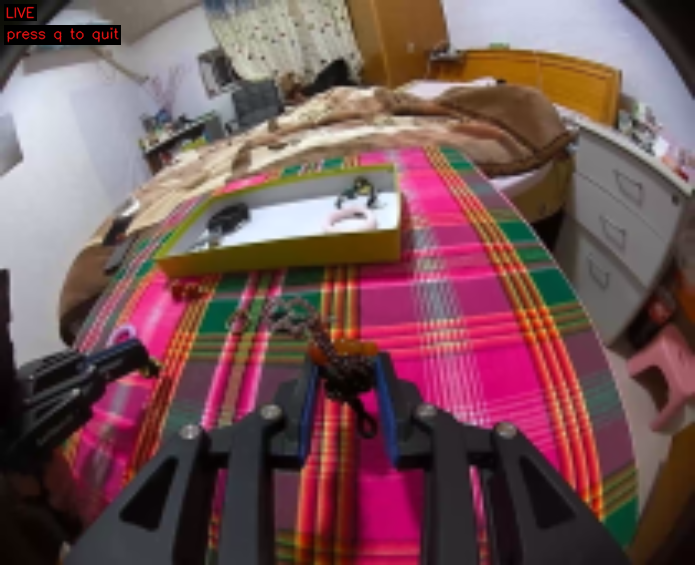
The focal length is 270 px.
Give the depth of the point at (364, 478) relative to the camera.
0.113 m
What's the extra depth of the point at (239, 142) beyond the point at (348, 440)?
0.949 m
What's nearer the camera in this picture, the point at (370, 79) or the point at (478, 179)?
the point at (478, 179)
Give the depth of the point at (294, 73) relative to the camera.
1.775 m
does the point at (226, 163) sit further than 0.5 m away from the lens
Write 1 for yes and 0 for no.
1
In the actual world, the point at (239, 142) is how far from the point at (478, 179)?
1.185 m
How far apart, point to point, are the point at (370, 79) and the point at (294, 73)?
0.694 m
